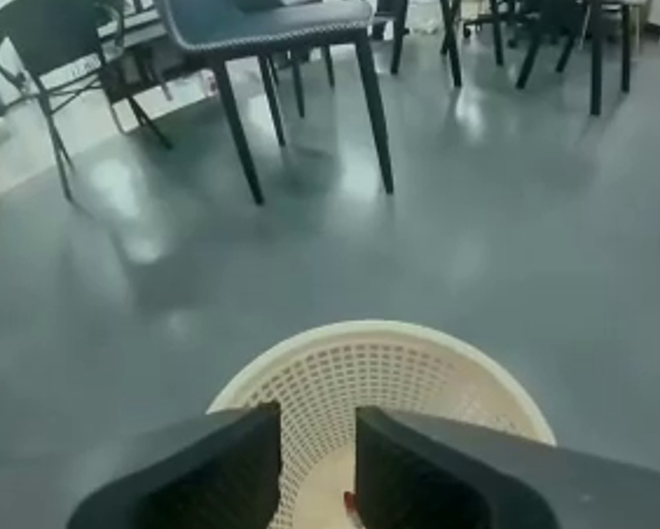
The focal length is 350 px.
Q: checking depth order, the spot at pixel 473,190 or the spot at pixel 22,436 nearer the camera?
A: spot at pixel 22,436
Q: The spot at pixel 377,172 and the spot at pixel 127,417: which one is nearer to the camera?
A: spot at pixel 127,417
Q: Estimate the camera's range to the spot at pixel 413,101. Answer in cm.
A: 133.1
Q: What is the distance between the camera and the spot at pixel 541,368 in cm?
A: 54.5
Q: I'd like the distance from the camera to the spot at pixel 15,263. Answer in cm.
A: 94.8
